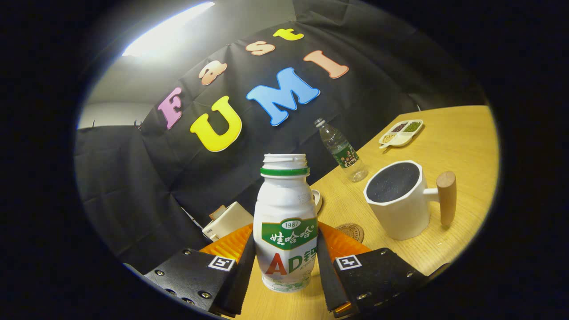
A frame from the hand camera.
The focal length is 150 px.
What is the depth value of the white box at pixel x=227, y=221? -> About 39.3 cm
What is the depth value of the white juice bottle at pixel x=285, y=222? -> About 9.7 cm
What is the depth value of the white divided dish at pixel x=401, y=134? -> About 38.5 cm
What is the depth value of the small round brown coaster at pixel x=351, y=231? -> About 19.7 cm
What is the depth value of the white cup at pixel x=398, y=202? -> About 9.9 cm
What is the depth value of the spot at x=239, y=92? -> About 71.6 cm
